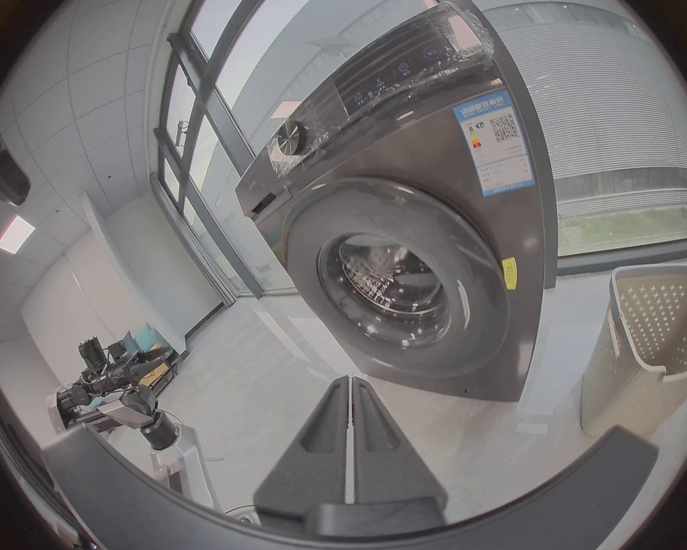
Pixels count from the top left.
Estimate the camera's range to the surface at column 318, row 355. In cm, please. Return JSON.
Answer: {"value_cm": 102.4}
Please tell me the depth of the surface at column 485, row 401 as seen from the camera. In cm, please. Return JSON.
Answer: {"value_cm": 43.2}
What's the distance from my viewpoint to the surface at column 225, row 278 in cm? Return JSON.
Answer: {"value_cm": 315.7}
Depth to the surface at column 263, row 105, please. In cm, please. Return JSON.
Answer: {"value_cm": 90.3}
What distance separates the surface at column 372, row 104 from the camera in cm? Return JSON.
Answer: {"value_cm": 18.5}
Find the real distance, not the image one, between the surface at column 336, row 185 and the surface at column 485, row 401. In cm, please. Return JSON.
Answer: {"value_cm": 70.0}
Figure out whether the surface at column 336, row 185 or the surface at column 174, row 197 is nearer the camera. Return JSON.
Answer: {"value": "surface at column 336, row 185"}
